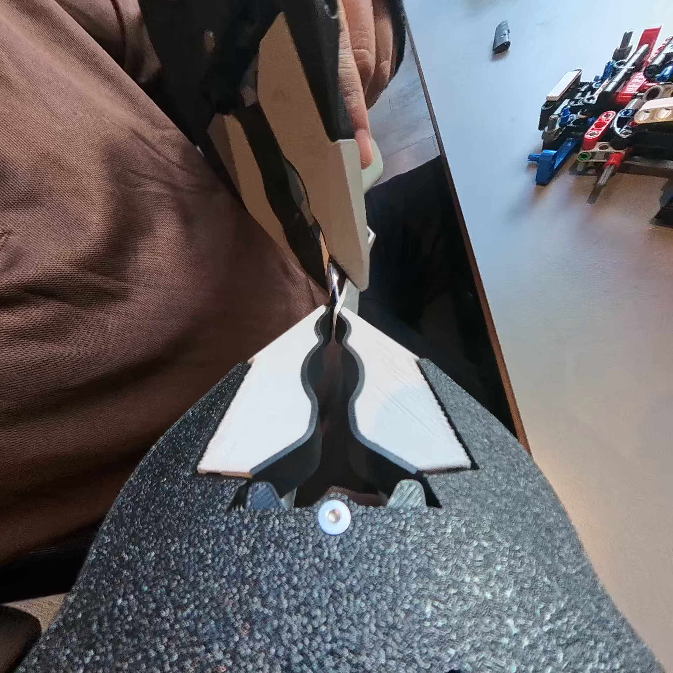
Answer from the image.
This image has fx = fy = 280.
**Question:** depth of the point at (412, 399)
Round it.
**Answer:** 0.08 m

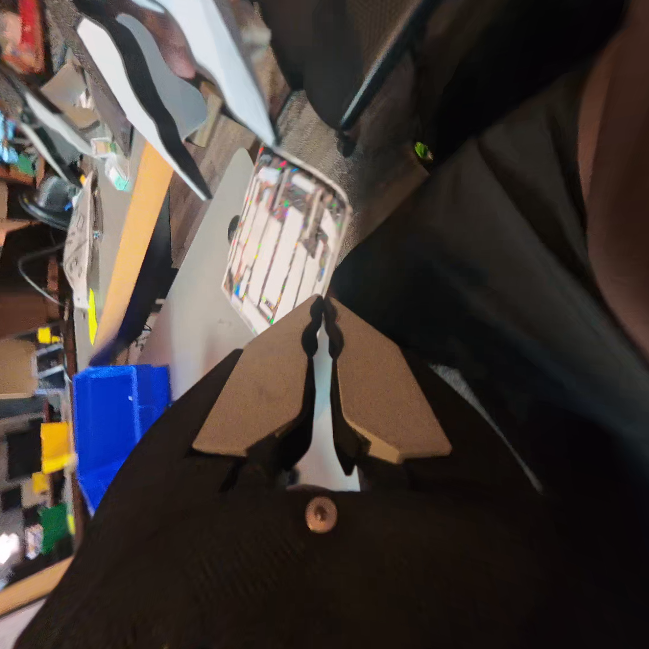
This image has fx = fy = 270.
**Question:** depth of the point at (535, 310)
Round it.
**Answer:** 0.19 m

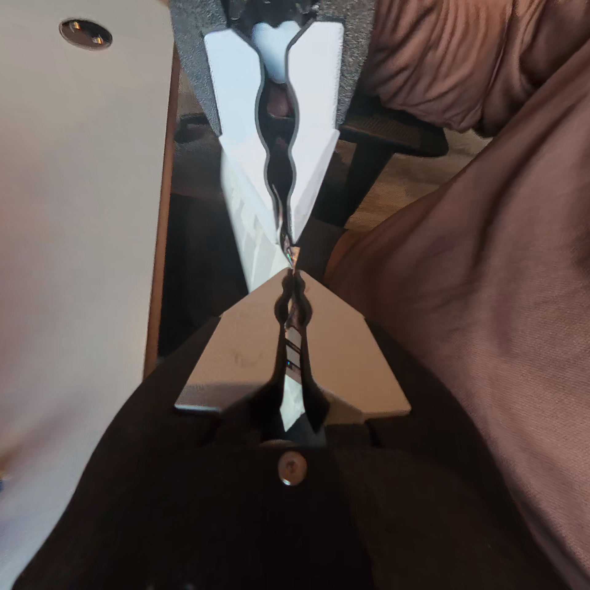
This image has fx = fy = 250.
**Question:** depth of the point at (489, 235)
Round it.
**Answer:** 0.16 m

